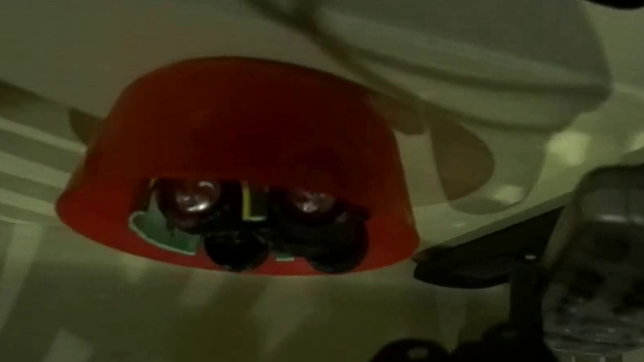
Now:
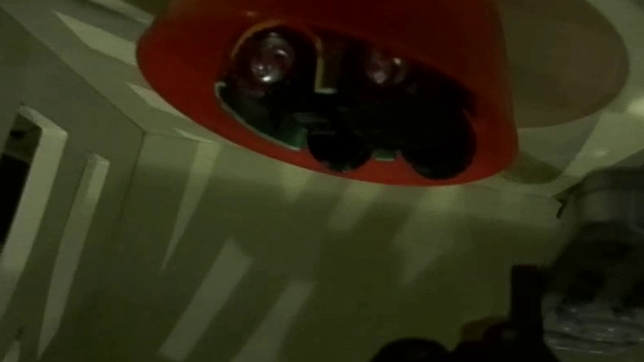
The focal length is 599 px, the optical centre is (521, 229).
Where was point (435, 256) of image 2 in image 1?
[296, 323]
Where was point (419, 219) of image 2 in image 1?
[276, 288]
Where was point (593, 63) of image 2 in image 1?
[464, 166]
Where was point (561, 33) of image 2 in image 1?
[441, 146]
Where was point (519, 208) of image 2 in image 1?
[376, 270]
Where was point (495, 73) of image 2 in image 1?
[403, 196]
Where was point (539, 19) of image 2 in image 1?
[425, 138]
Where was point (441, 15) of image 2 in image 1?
[364, 157]
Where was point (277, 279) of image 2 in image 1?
out of view
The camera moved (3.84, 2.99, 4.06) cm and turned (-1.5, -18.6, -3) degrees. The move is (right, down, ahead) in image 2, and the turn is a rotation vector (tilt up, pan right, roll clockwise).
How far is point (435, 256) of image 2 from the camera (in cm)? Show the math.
In image 1: (296, 323)
Lens distortion: small
Corrected for the turn = (296, 323) rotated by (1.5, 18.6, 3) degrees = (497, 295)
Disparity in x = 497 - 435 = 62 px
Pixels from centre = 497 - 521 = -24 px
Depth = (focal length * move right - pixels from centre * move ahead) / disparity = (599 * 3.84 - (-24) * 4.06) / 62 = (2300.16 - (-97.44)) / 62 = 2397.6 / 62 = 38.7 cm
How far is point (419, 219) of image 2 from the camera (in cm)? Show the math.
In image 1: (276, 288)
Lens distortion: small
Corrected for the turn = (276, 288) rotated by (1.5, 18.6, 3) degrees = (481, 261)
Disparity in x = 481 - 419 = 62 px
Pixels from centre = 481 - 521 = -40 px
Depth = (focal length * move right - pixels from centre * move ahead) / disparity = (599 * 3.84 - (-40) * 4.06) / 62 = (2300.16 - (-162.4)) / 62 = 2462.56 / 62 = 39.7 cm
